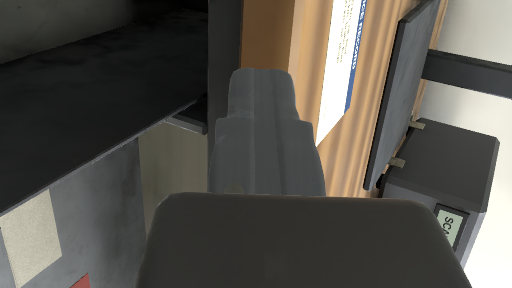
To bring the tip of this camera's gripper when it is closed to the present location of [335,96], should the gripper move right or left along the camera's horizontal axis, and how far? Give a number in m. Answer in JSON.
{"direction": "right", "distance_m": 0.060}

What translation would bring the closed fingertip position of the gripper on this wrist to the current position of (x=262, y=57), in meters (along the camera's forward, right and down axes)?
(0.107, 0.002, -0.032)

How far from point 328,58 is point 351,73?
0.070 meters

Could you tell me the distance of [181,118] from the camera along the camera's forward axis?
0.387m

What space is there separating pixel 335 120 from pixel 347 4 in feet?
0.322

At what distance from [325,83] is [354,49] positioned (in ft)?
0.194

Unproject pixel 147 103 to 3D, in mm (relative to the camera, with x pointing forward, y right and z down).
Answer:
(360, -85, -32)

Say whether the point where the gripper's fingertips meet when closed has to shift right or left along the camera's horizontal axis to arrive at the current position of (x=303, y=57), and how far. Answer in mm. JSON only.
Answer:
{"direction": "right", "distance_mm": 27}

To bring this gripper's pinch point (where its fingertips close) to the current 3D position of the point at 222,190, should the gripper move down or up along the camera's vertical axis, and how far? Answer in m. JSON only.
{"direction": "down", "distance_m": 0.030}

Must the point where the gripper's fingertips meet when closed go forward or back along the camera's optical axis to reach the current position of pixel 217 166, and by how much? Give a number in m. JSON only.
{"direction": "back", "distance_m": 0.058}

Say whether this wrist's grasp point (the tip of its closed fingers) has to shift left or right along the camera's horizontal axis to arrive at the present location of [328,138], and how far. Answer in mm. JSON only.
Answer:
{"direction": "right", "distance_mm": 58}

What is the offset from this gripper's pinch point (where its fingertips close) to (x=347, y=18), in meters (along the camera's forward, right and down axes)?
(0.157, 0.063, -0.069)

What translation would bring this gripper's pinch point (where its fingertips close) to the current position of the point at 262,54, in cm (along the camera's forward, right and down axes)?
(10.6, 0.2, -3.3)

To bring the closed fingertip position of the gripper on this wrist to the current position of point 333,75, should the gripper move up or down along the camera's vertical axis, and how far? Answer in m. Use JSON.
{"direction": "up", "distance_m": 0.030}

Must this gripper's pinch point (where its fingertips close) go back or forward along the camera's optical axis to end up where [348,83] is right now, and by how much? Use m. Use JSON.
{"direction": "forward", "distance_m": 0.211}

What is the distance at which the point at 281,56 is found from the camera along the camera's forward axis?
26.8cm

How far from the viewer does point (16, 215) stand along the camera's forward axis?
100.2 cm

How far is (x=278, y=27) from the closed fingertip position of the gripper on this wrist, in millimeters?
105

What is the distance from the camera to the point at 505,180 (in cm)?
89.4

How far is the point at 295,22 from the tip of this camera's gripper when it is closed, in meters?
0.102
